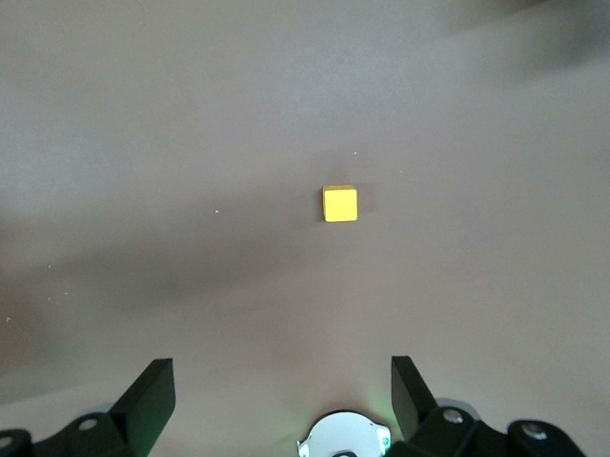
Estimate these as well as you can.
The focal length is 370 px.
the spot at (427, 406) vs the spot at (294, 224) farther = The spot at (294, 224)
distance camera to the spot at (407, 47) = 0.556 m
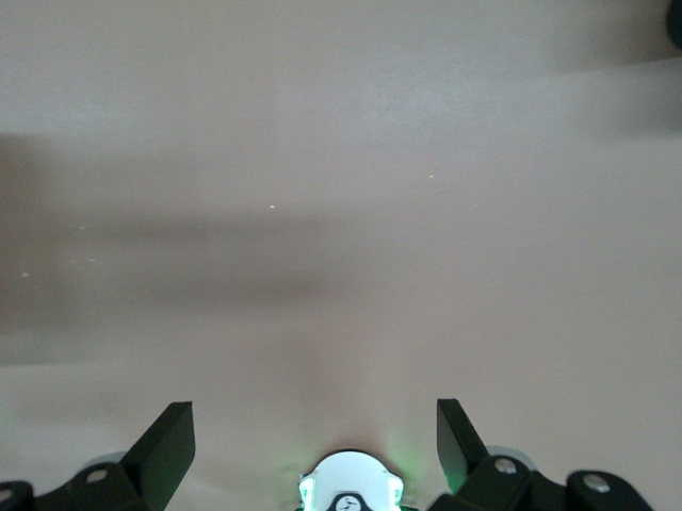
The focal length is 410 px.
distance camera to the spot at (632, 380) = 0.695 m
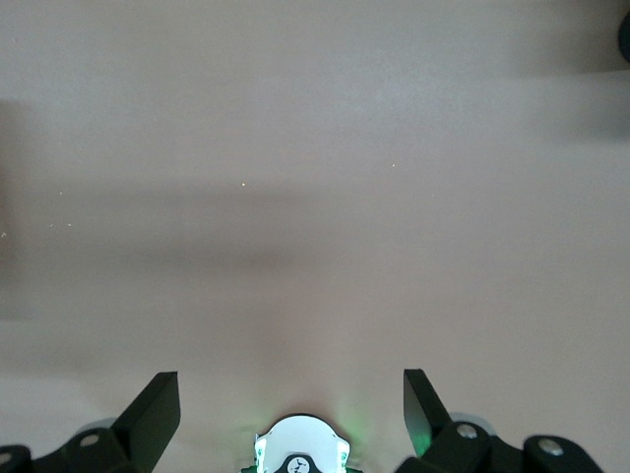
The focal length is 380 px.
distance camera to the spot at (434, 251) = 0.653 m
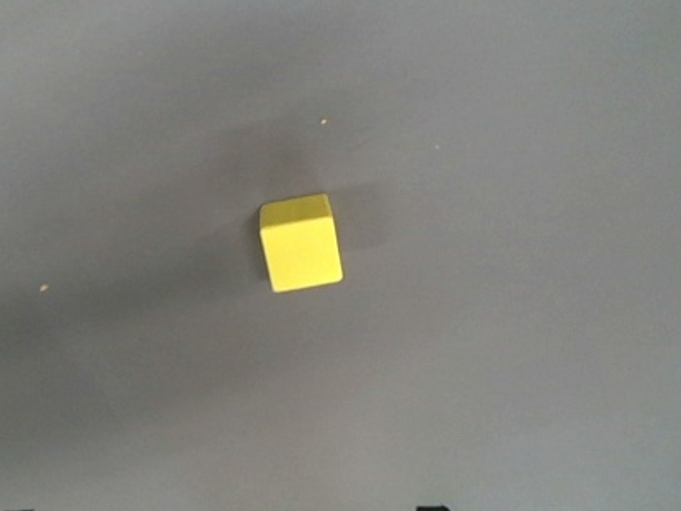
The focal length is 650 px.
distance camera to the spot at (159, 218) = 0.469 m
